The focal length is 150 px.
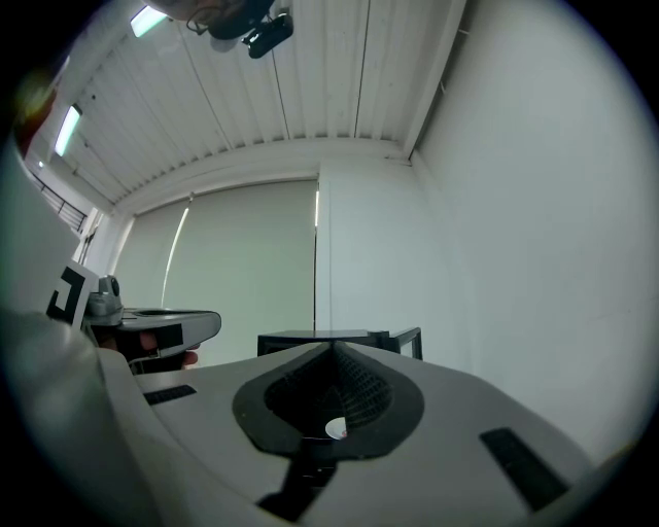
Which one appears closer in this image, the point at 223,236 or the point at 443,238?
the point at 443,238

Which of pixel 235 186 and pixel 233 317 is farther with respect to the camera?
pixel 235 186

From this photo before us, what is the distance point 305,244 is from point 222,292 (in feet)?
3.11

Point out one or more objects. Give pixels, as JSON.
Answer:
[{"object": "plate", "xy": [337, 429]}, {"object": "fridge", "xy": [308, 337]}]

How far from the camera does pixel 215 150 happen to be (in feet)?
5.17

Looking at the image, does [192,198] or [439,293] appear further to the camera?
[192,198]

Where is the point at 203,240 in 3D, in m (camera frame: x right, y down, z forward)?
(-1.515, -0.267, 1.518)

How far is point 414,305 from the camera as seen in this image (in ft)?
3.53

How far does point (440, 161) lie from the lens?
1.24 m

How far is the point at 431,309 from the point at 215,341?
190.8 centimetres

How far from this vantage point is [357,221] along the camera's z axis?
132.1cm

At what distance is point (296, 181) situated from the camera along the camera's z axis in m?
1.78

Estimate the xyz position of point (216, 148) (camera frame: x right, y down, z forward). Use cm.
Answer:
(-158.4, -157.5, 155.5)

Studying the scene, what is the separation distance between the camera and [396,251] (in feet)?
4.02

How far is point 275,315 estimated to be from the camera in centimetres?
126.0

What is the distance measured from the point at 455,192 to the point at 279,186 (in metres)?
1.90

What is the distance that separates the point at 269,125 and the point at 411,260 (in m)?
2.16

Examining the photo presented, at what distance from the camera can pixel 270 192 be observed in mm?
1729
